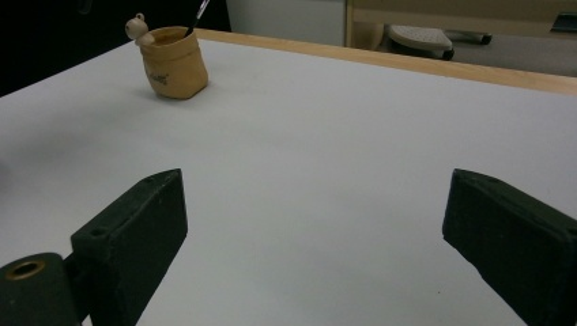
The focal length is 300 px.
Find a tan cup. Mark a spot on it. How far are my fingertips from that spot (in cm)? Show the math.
Where the fingertips would meet: at (311, 179), depth ≈ 11.2 cm
Tan cup: at (174, 69), depth ≈ 38.3 cm
Forward = object depth − fingertip depth = 38.3 − 11.2 = 27.1 cm
Right of the fingertips ≈ -15.6 cm
Down from the fingertips ≈ -12.7 cm
Straight-line distance = √(forward² + right² + down²) = √(27.1² + (-15.6)² + (-12.7)²) = 33.7 cm
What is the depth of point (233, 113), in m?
0.373
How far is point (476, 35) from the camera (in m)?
1.852
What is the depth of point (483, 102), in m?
0.340
